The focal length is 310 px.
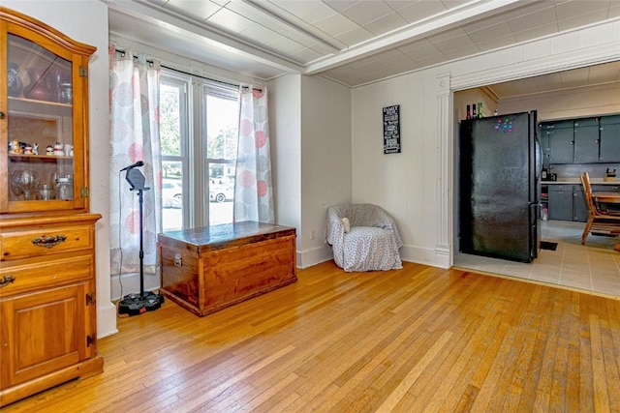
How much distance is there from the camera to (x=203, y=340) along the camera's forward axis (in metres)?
2.20

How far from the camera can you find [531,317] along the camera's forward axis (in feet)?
8.25

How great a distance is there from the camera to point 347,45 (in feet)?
10.9

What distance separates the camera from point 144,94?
117 inches

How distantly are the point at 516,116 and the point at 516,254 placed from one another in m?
1.76

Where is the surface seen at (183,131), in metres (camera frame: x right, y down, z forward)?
(-1.38, -0.82, 3.43)

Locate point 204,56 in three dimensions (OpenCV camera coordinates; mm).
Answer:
(-1125, -1608, 3363)

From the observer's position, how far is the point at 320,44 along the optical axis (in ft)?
10.6

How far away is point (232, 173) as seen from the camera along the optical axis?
153 inches

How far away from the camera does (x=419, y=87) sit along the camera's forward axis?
401 centimetres

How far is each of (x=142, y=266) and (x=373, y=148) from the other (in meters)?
3.27

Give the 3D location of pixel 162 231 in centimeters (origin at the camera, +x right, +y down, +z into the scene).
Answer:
(-152, 26, 323)

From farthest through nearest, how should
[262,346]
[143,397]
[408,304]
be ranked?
[408,304] > [262,346] > [143,397]

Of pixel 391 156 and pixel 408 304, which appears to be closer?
pixel 408 304

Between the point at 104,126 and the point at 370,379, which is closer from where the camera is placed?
the point at 370,379

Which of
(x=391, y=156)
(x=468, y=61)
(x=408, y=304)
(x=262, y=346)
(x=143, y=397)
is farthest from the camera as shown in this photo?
(x=391, y=156)

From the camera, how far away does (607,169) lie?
675 centimetres

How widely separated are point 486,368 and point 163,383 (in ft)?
6.11

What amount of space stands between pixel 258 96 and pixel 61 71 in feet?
7.83

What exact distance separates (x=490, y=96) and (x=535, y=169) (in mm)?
2723

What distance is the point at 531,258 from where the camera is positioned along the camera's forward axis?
4000 millimetres

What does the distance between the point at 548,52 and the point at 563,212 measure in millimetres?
5532

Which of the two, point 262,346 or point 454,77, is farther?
point 454,77
